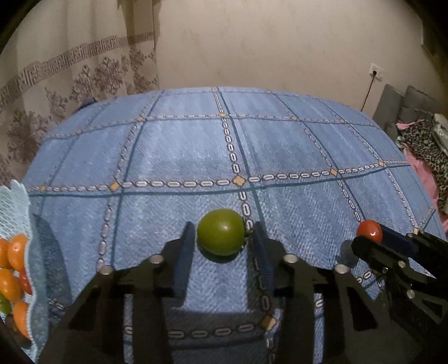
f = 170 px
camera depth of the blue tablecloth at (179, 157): 18.4 cm
